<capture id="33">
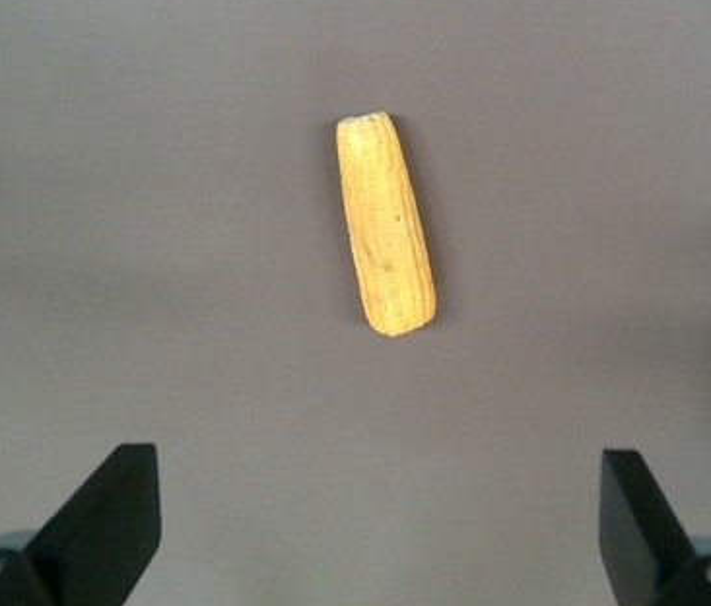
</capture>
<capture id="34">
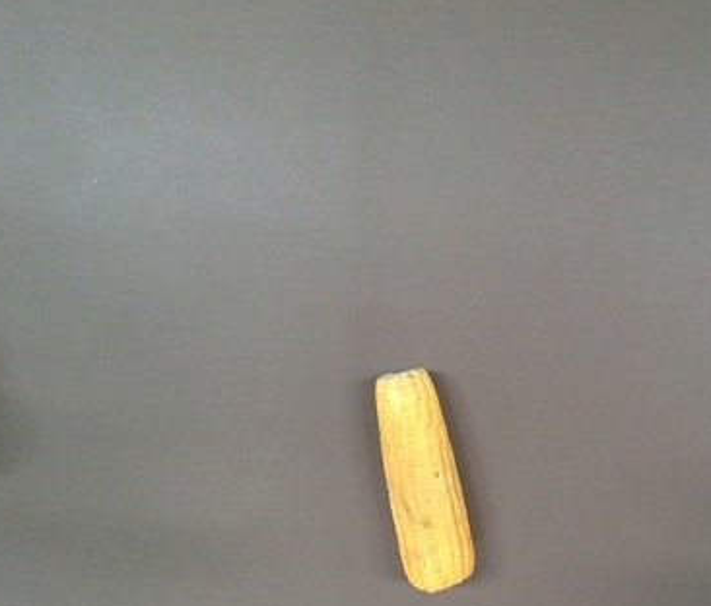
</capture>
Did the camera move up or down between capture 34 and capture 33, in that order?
down
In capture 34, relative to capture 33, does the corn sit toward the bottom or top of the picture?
bottom
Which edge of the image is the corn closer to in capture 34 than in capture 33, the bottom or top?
bottom
